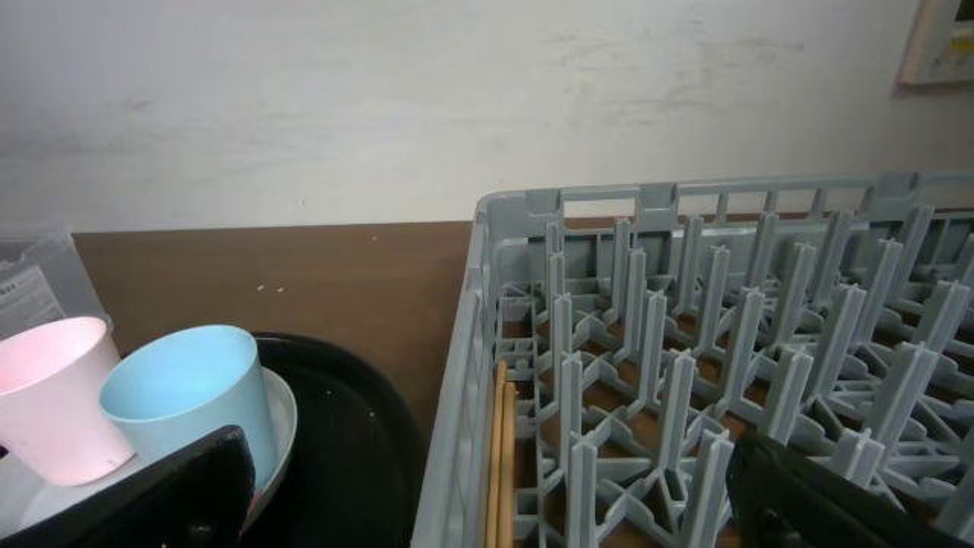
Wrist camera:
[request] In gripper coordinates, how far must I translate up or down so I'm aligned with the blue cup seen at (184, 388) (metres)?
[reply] Down by 0.108 metres.
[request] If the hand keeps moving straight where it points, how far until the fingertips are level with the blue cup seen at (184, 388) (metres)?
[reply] Roughly 0.158 metres.
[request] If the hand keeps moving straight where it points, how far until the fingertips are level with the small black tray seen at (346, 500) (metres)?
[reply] Roughly 0.132 metres.
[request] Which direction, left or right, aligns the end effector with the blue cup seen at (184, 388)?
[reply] Left.
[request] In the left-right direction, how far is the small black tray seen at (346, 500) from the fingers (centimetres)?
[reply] Left by 8.0 centimetres.
